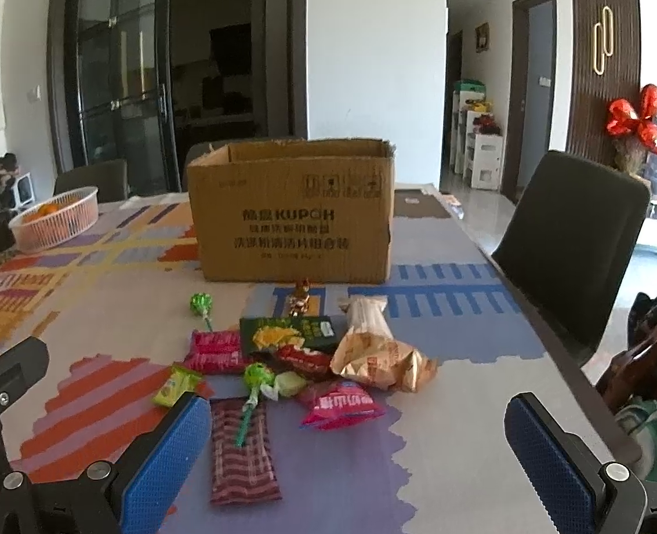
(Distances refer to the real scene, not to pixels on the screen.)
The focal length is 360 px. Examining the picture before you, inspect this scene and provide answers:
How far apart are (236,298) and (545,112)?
3491mm

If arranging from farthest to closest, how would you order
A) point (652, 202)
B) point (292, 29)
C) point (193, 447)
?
point (652, 202), point (292, 29), point (193, 447)

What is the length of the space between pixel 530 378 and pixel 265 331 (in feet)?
0.795

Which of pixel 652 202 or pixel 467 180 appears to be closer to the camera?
pixel 652 202

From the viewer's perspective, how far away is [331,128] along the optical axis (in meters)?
1.504

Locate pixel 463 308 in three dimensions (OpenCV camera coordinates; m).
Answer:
(0.146, 0.045, 0.369)

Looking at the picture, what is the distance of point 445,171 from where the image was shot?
4.142 meters

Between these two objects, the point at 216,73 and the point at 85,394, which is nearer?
the point at 85,394

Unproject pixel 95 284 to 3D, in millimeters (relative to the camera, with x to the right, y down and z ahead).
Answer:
(-353, 21, 458)

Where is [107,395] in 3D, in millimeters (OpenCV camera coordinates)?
(-208, 114, 270)

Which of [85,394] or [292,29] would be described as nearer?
[85,394]

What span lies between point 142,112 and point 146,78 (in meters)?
0.189

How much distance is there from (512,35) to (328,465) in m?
3.900

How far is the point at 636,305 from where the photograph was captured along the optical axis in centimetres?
42.6

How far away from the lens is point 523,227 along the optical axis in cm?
82.6

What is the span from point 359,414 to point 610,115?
2.844 m

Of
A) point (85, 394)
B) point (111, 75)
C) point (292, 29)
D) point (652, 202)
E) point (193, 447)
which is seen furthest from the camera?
point (652, 202)

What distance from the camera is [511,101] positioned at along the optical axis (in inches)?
117.65

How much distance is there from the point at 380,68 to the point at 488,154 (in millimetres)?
2477

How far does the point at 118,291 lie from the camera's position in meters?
0.435

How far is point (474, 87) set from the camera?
11.824 ft

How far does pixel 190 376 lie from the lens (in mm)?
281

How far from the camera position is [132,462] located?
6.6cm
